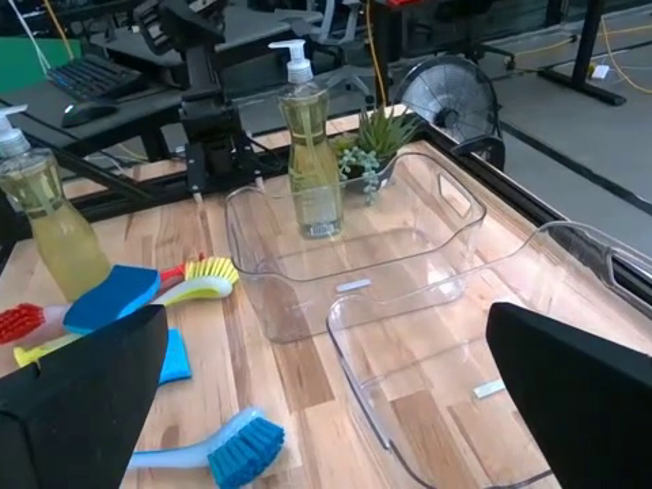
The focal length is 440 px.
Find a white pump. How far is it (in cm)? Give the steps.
Pixel: (8, 137)
Edge pixels: (5, 107), (13, 156)
Size in the image = √((13 - 5)² + (156 - 107)²) = 50 px
Actual size ≈ 4.7 cm
Distance = focal length · actual size / size in the image = 440 · 4.7 / 50 = 41.4 cm
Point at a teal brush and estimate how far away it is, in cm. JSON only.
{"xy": [238, 453], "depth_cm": 34.4}
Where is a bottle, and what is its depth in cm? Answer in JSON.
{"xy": [27, 170], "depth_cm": 44.7}
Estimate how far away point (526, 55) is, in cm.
346.0
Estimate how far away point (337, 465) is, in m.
0.357
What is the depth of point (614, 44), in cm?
339.1
